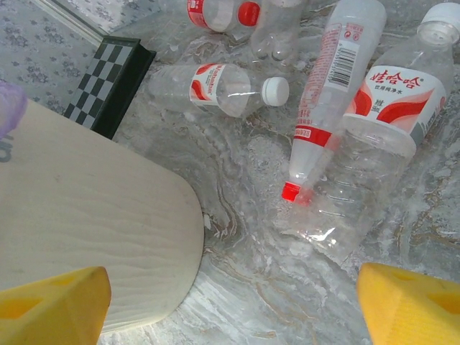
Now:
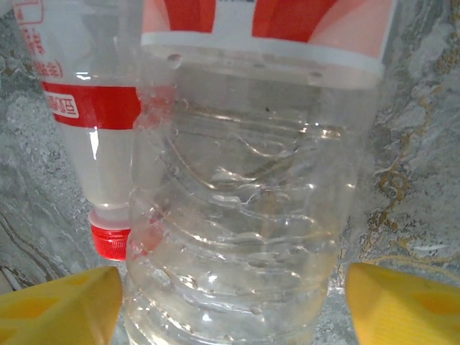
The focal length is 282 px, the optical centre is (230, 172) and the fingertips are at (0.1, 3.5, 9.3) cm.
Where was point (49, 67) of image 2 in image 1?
[307, 120]
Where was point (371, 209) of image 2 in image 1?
[420, 209]
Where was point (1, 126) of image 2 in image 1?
[243, 147]
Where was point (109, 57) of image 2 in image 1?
[328, 121]
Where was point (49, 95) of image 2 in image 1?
[301, 129]
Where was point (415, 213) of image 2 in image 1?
[441, 214]
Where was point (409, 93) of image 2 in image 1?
[444, 162]
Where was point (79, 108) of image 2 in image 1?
[310, 134]
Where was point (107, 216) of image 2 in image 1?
[295, 180]
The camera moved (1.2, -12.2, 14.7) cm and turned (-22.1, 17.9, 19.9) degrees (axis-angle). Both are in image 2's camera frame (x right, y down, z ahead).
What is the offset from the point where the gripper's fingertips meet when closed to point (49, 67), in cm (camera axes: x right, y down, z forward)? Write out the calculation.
Same point in image 1: (307, 120)
Lens distortion: small
With the camera's turn undone = (307, 120) rotated by (22.1, -17.9, -19.9) degrees = (177, -15)
Parallax in x = 177 - 49 = 128 px
Pixels from centre = 177 - 230 = -53 px
Depth = (focal length * move right - pixels from centre * move ahead) / parallax = (282 * 1.2 - (-53) * 14.7) / 128 = (338.4 - (-779.1)) / 128 = 1117.5 / 128 = 8.7 cm
Right of the camera = (x - centre x) * depth / focal length = (49 - 230) * 8.7 / 282 = -5.6 cm
Down from the camera = (y - centre y) * depth / focal length = (67 - 172) * 8.7 / 282 = -3.2 cm
From the fingertips = (right, down, depth) - fingertips = (-5.6, -3.2, 8.7) - (0.1, 3.5, 9.3) = (-5.7, -6.7, -0.6) cm
If I closed now, would that point be between the fingertips? no
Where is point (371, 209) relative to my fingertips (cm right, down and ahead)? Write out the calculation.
Same point in image 1: (420, 209)
Lens distortion: small
With the camera's turn undone = (420, 209) rotated by (22.1, -17.9, -19.9) degrees = (302, 54)
Parallax in y = 54 - 209 = -155 px
Pixels from centre = 54 - 172 = -118 px
Depth = (focal length * move down - pixels from centre * move ahead) / parallax = (282 * (-12.2) - (-118) * 14.7) / (-155) = (-3440.4 - (-1734.6)) / (-155) = -1705.8 / (-155) = 11.0 cm
Right of the camera = (x - centre x) * depth / focal length = (371 - 230) * 11.0 / 282 = 5.5 cm
Down from the camera = (y - centre y) * depth / focal length = (209 - 172) * 11.0 / 282 = 1.4 cm
From the fingertips = (right, down, depth) - fingertips = (5.5, 1.4, 11.0) - (0.1, 3.5, 9.3) = (5.4, -2.1, 1.7) cm
If I closed now, would that point be between the fingertips? no
